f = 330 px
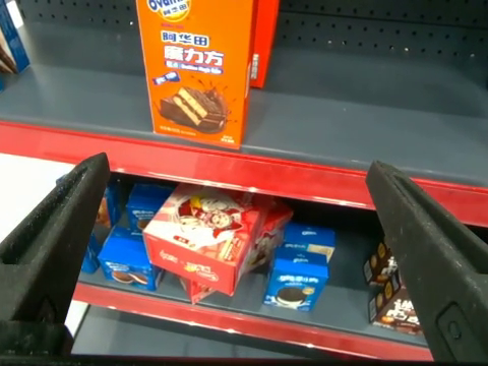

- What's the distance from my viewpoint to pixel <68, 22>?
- Approximately 58.2 centimeters
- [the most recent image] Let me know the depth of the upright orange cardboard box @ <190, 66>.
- Approximately 30.0 centimeters
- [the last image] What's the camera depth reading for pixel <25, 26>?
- Approximately 57.0 centimeters
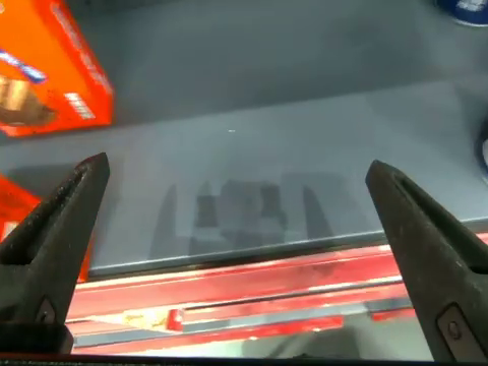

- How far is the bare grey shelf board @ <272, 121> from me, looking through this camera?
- Approximately 29.2 centimeters
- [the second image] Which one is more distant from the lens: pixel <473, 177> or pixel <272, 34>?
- Pixel <272, 34>
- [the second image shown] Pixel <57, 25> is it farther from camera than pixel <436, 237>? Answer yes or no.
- Yes
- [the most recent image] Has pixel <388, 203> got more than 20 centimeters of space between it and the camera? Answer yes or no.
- No
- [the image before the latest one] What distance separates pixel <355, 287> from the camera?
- Approximately 72.9 centimeters
